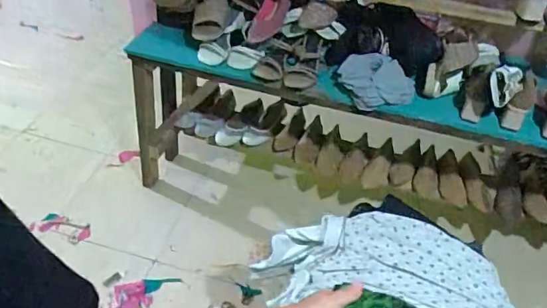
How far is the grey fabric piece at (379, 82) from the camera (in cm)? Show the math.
Opposite edges: (336, 82), (414, 82)
Real size ≈ 20.8 cm
Size in pixels = 414 - 336 = 78 px
Focal length ≈ 470 px
Distance = focal length * real size / size in pixels = 470 * 20.8 / 78 = 125.3 cm
